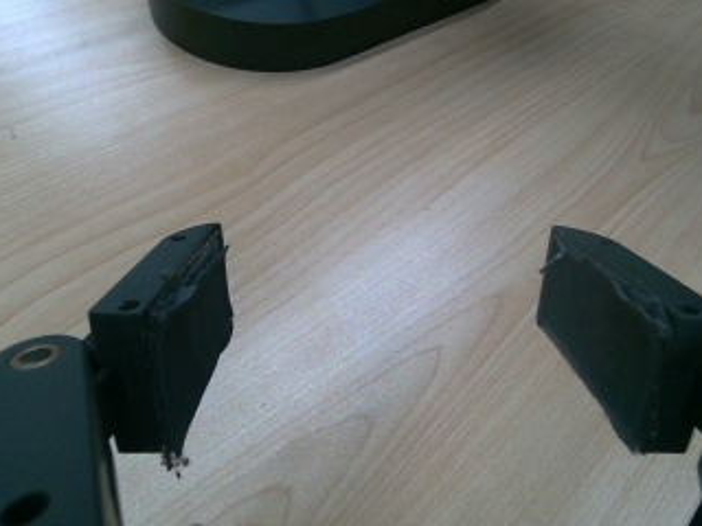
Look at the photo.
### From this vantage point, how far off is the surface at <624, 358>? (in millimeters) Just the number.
81

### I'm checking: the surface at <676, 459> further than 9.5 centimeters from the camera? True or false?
True.

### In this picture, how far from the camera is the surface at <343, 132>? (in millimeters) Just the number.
252

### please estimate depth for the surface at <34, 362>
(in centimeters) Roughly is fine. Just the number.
7

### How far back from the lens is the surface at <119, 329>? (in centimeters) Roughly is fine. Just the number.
7

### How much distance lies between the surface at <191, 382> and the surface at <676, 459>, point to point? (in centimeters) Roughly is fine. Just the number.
18

